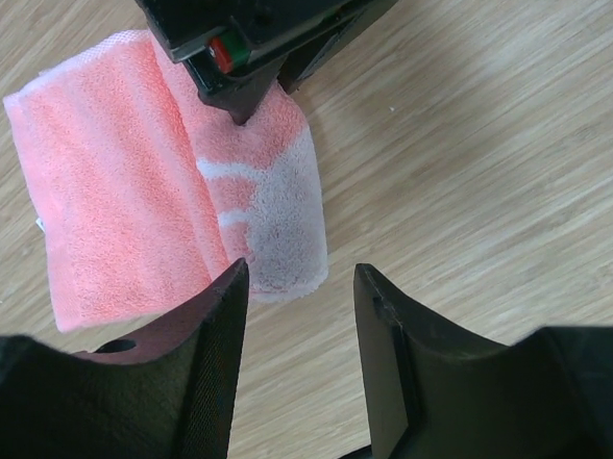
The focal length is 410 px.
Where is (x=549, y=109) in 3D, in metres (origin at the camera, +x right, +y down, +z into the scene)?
(0.104, -0.051, 0.171)

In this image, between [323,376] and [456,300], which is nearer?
[456,300]

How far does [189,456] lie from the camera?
74mm

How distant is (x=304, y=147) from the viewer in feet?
0.571

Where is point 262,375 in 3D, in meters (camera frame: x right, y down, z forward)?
(-0.025, 0.083, 0.234)

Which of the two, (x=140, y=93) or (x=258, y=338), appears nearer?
(x=140, y=93)

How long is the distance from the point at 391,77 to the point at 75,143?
156mm

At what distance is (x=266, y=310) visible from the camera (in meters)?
0.223

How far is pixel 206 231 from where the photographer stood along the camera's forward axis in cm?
20.1

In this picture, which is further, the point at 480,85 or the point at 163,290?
the point at 163,290

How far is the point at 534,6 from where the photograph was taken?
0.162 m

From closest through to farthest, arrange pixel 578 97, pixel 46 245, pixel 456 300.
pixel 578 97 < pixel 456 300 < pixel 46 245

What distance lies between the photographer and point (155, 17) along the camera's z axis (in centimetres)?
6.9

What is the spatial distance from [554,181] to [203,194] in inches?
6.27

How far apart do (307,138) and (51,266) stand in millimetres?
155

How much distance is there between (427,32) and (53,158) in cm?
19.1

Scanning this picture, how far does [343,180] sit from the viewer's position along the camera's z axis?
19.7 centimetres

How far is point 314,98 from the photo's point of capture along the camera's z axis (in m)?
0.190

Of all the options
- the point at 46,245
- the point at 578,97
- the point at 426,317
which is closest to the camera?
the point at 426,317

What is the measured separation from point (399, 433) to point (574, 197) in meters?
0.150

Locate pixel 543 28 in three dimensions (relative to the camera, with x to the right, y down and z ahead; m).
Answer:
(0.098, -0.083, 0.164)

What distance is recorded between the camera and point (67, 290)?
215 mm

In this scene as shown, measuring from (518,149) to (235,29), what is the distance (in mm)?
149
